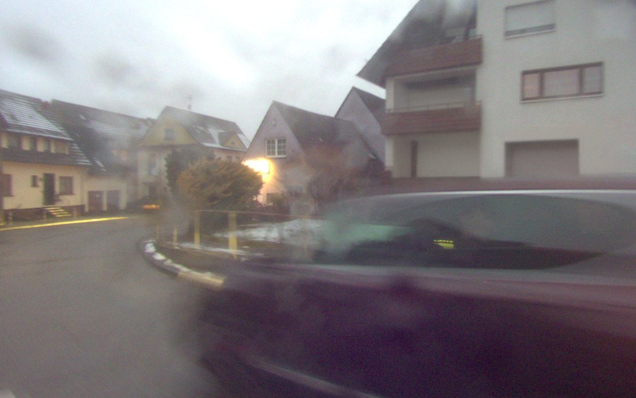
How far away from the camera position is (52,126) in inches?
1369

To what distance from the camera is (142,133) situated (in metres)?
53.7

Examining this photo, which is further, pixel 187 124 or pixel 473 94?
pixel 187 124

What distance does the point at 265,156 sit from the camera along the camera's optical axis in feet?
94.0

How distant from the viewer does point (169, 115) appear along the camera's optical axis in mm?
47841

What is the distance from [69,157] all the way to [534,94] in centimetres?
3238

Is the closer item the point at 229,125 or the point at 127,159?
the point at 127,159

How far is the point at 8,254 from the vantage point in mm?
13133

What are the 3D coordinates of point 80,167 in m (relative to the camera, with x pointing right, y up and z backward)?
(-18.80, 2.43, -35.90)

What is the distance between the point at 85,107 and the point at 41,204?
64.4 feet

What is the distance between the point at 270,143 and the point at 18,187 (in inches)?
666

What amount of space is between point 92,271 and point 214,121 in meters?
46.7

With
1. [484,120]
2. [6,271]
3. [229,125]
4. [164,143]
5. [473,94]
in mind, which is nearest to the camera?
[6,271]

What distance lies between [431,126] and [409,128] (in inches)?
41.3

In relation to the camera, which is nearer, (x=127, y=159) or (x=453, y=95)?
(x=453, y=95)

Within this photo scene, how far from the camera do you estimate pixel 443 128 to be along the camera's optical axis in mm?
20035

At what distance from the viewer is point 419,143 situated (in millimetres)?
22374

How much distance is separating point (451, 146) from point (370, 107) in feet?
50.0

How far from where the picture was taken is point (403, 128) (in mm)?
22784

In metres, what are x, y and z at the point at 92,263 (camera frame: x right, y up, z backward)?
(-5.81, -1.63, -11.71)

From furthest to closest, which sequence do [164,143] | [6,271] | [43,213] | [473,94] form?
[164,143], [43,213], [473,94], [6,271]

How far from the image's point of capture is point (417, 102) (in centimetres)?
2243

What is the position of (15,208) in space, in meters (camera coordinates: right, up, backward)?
(-19.76, -0.61, -29.71)
